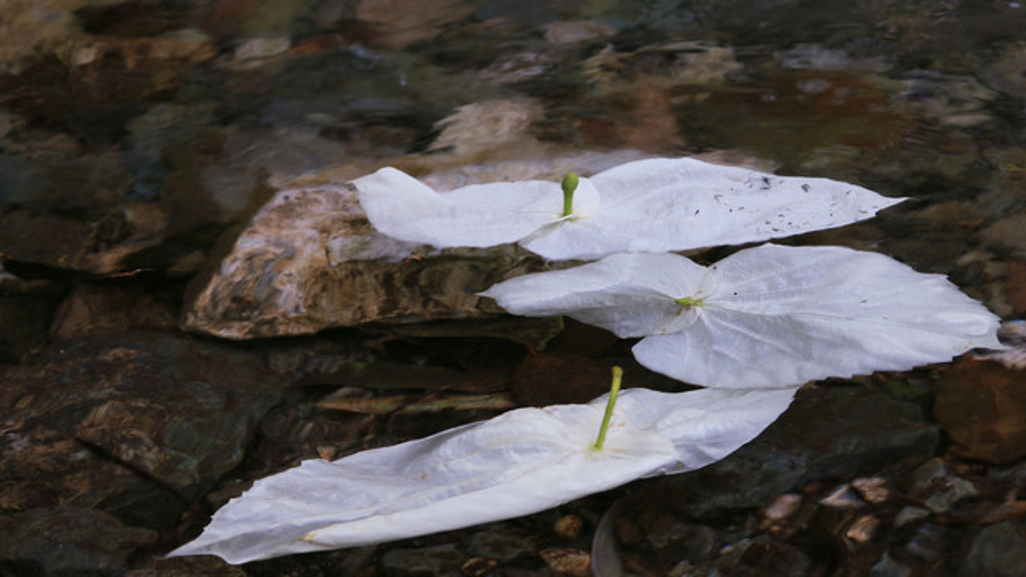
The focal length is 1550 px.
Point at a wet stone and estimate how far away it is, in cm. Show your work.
Location: (335, 273)
Endpoints: (191, 286), (537, 266)
Size in the image = sqrt((537 - 191)^2 + (286 - 266)^2) = 347 px
Real size: about 13.7 cm
Depth = focal length * real size / size in the image = 1550 * 13.7 / 347 = 61.2 cm
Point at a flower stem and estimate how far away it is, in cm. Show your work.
Location: (609, 406)
Endpoints: (597, 449), (619, 367)
Size in the image = sqrt((619 - 597)^2 + (449 - 367)^2) = 85 px
Real size: about 2.6 cm
Depth = focal length * real size / size in the image = 1550 * 2.6 / 85 = 47.4 cm
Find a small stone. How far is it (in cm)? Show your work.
Location: (940, 486)
Endpoints: (912, 478), (973, 496)
Size in the image = sqrt((973 - 912)^2 + (496 - 478)^2) = 64 px
Real size: about 2.0 cm
Depth = focal length * real size / size in the image = 1550 * 2.0 / 64 = 48.4 cm
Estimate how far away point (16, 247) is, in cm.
67.2
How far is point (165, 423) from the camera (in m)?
0.538
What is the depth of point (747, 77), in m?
0.786
